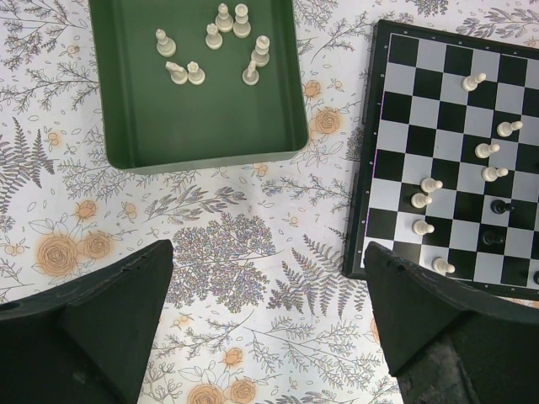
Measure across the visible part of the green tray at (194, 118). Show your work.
True size ~ 18.8 cm
Edge pixels: (100, 89), (299, 68)
Size in pixels = sqrt((299 - 100)**2 + (89 - 68)**2) = 200 px
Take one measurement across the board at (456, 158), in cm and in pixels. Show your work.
True size ~ 24.5 cm
Edge pixels: (444, 258), (471, 38)
Size in pixels = sqrt((471 - 444)**2 + (258 - 38)**2) = 222 px
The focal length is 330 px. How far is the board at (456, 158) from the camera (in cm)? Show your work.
Depth = focal length * true size / size in pixels = 330 * 24.5 / 222 = 36.4 cm
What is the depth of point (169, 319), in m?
0.349
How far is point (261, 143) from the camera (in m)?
0.357
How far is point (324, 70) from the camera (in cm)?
36.4
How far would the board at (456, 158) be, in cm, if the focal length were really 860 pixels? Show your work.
Depth = focal length * true size / size in pixels = 860 * 24.5 / 222 = 94.9 cm
